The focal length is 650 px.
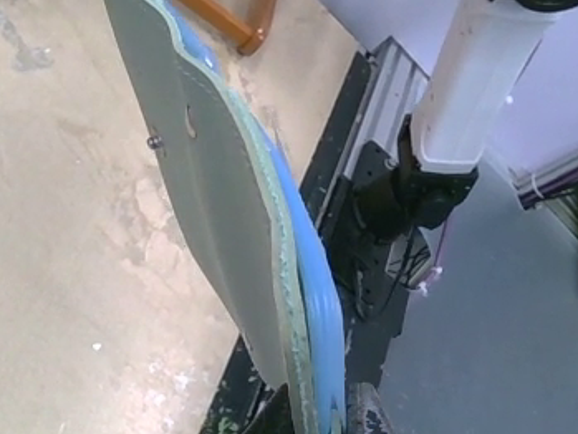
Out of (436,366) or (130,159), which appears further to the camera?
(436,366)

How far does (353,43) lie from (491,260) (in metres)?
0.329

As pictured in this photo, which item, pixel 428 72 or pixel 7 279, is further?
pixel 428 72

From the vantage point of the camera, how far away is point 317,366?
0.112 metres

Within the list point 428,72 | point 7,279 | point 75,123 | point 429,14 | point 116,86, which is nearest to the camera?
point 7,279

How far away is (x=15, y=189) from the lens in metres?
0.480

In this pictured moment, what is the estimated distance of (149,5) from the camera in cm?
14.5

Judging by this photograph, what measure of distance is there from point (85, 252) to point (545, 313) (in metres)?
0.641

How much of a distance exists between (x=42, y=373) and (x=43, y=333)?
27 mm

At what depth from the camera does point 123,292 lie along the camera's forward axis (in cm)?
49.6

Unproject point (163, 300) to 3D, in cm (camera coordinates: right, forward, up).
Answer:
(-9.7, 51.3, -6.6)

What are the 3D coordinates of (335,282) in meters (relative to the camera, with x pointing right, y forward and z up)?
(0.047, 0.636, -0.065)

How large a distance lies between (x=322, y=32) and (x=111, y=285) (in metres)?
0.443

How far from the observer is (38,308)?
1.486ft

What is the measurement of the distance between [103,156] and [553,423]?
62.1cm

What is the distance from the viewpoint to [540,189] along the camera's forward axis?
0.945 metres

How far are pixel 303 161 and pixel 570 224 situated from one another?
0.568 meters

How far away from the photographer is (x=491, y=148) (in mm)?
937

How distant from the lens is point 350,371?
59.0 cm

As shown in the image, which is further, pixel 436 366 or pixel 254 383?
pixel 436 366

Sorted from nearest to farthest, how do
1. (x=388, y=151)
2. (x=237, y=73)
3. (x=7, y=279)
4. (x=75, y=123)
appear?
(x=7, y=279) → (x=75, y=123) → (x=237, y=73) → (x=388, y=151)

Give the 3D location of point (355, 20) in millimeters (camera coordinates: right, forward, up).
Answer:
(89, 874, 256)

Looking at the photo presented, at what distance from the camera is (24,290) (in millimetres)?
452
